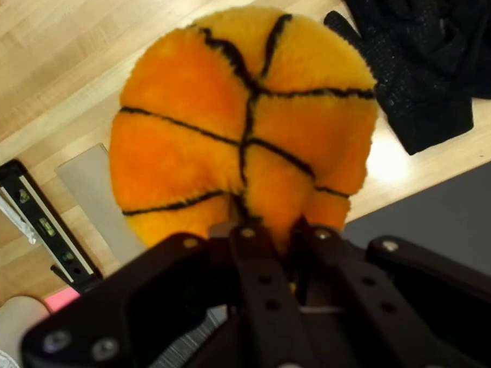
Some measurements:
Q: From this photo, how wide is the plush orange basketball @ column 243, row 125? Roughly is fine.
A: I'd say 10 centimeters.
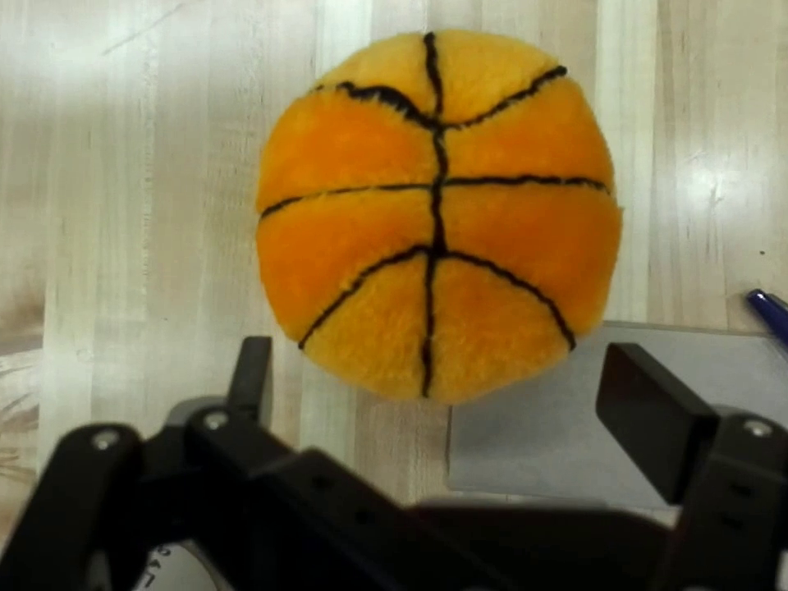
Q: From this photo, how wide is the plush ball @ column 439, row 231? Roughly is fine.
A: I'd say 12 centimeters.
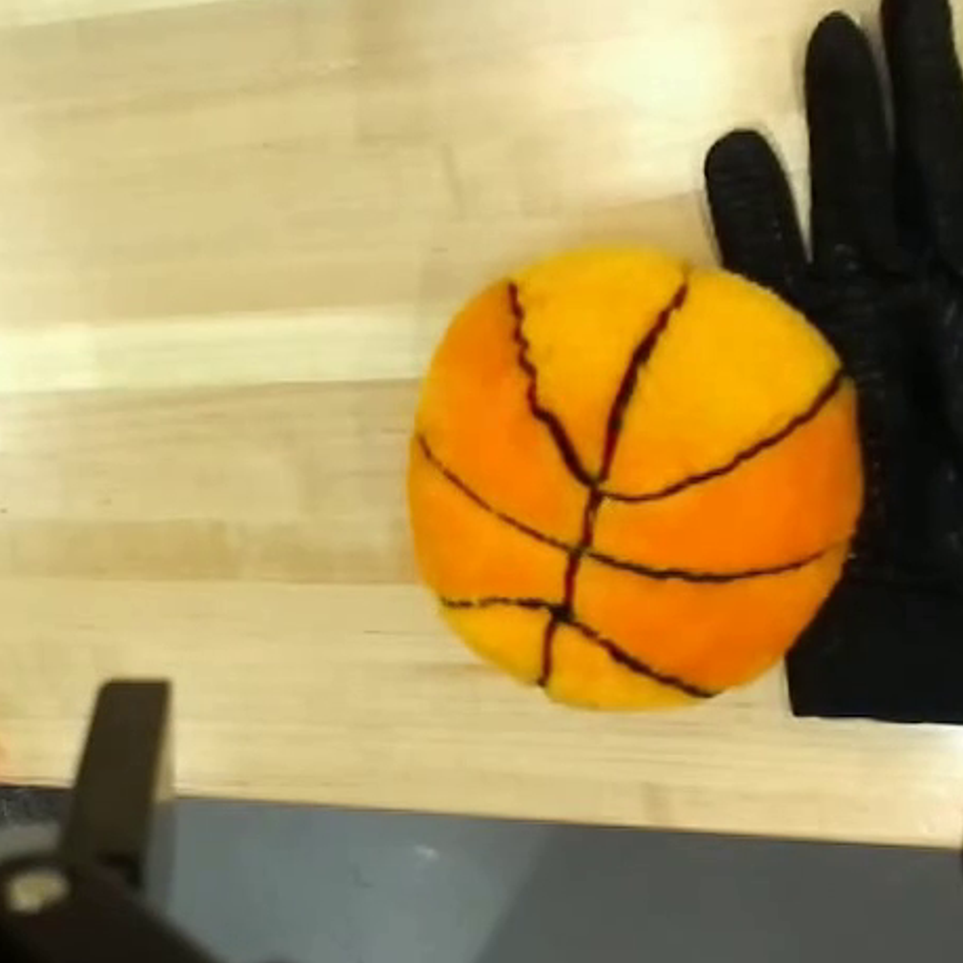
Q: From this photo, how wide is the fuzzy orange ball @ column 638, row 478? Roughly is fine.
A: I'd say 13 centimeters.
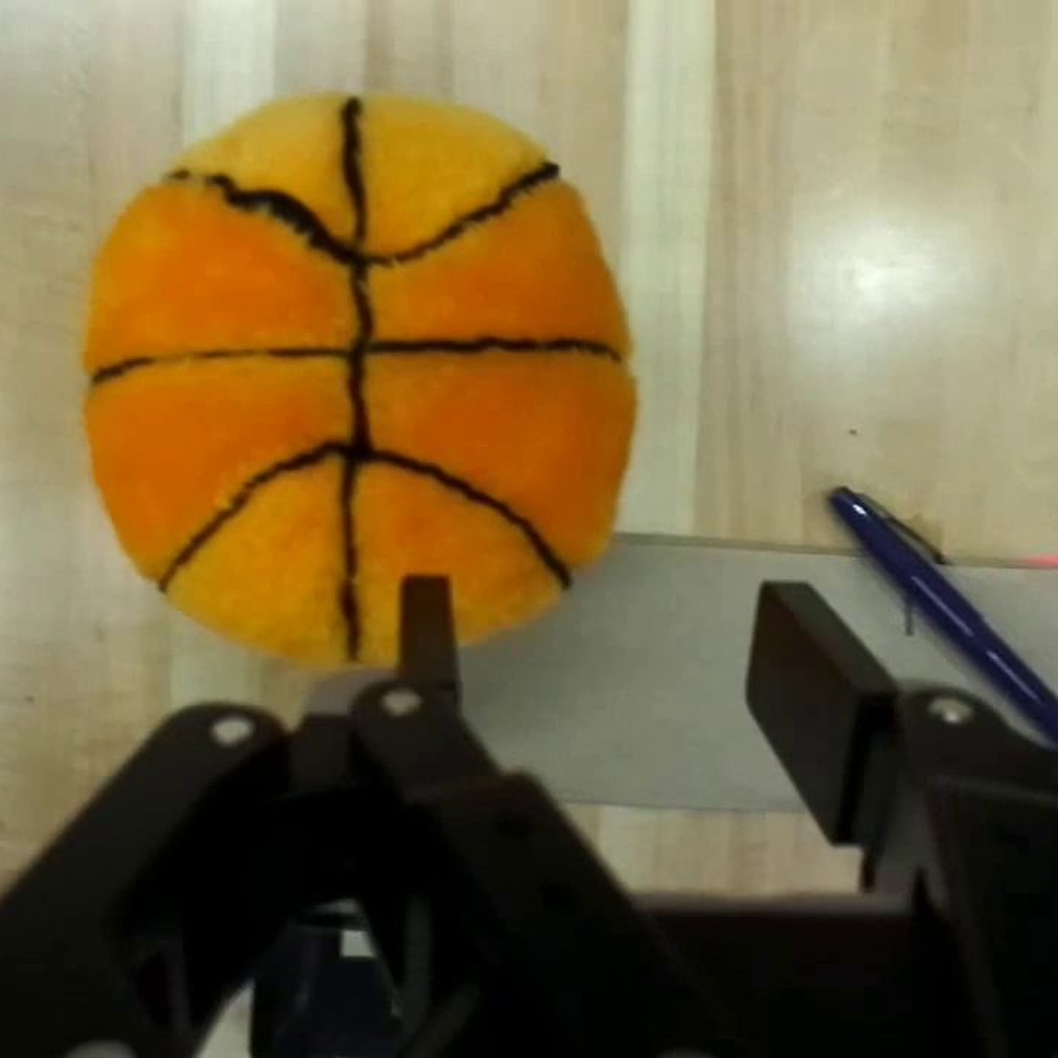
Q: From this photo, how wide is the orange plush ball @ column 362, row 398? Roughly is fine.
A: I'd say 12 centimeters.
